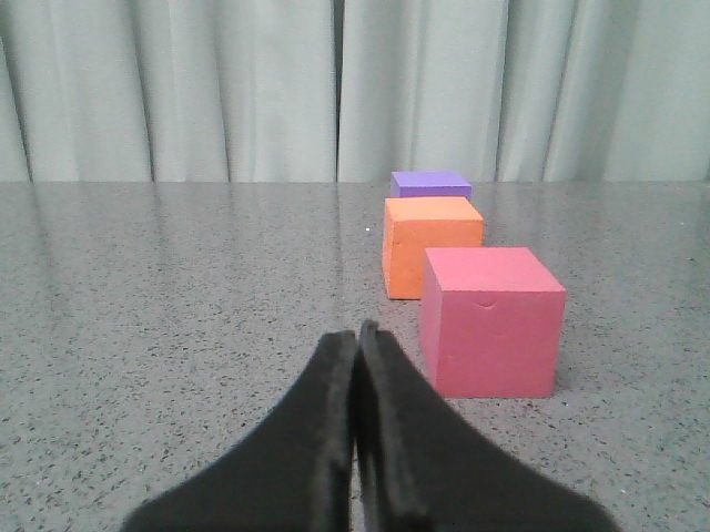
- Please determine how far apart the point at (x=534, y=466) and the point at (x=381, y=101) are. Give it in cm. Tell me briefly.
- 54.7 centimetres or so.
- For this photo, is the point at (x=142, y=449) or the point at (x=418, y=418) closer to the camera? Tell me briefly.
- the point at (x=418, y=418)
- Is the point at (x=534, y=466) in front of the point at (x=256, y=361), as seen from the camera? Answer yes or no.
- Yes
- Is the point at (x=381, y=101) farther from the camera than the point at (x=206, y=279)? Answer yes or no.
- Yes
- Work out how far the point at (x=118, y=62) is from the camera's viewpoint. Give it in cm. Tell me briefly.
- The point at (x=118, y=62) sits about 66.8 centimetres away.
